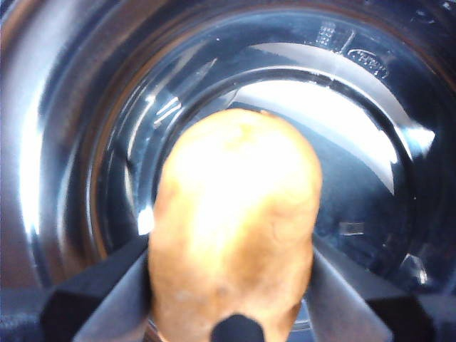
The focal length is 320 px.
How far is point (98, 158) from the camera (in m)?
0.153
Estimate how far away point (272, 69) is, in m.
0.176
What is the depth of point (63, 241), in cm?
13.6
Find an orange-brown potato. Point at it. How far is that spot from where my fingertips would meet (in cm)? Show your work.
Where the fingertips would meet: pixel (233, 231), depth: about 13.4 cm
Orange-brown potato: pixel (235, 234), depth: about 8.4 cm
Ahead = object depth - fingertip depth = 8.4 - 13.4 = -5.0 cm
Right of the fingertips: about 0.1 cm
Down from the fingertips: about -0.9 cm
Straight-line distance = sqrt(ahead^2 + right^2 + down^2) = sqrt((-5.0)^2 + 0.1^2 + (-0.9)^2) = 5.1 cm
